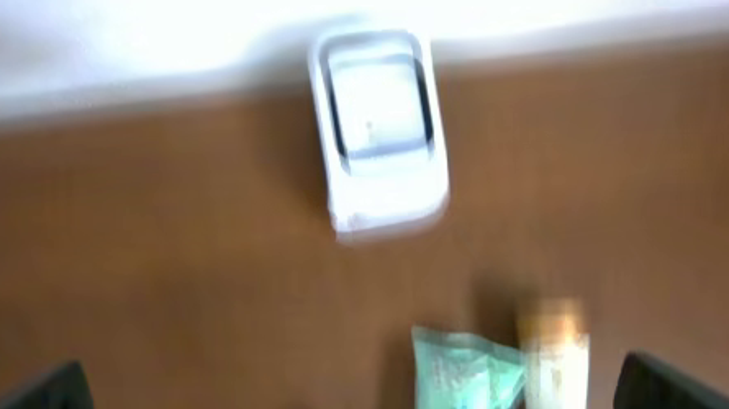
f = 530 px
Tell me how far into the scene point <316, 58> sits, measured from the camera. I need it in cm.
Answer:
34.7
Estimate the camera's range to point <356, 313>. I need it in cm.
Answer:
38.8
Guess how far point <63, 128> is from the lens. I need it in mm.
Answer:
393
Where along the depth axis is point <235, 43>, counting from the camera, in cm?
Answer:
41.3
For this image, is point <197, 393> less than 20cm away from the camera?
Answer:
Nope
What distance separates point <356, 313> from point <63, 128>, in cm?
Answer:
25.9
